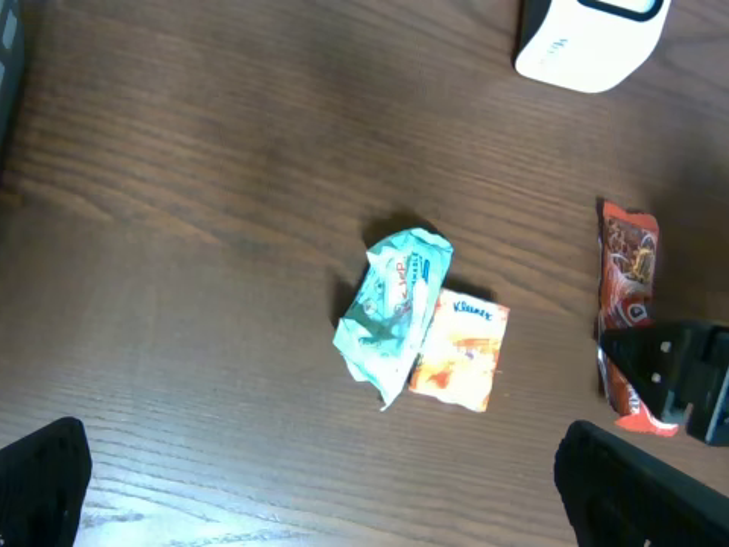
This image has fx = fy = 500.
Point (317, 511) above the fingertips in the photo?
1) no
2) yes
1)
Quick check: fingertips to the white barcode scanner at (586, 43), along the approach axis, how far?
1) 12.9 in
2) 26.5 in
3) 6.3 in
1)
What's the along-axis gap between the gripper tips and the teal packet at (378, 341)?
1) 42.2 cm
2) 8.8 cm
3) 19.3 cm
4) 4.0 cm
3)
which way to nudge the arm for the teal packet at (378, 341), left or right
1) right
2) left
1)
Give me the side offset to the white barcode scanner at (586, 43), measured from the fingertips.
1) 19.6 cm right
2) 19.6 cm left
1)
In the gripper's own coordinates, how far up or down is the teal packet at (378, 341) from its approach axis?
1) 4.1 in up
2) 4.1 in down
2)
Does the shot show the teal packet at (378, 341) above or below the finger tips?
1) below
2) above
2)
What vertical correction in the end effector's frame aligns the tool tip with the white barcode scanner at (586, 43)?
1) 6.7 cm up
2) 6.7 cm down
1)
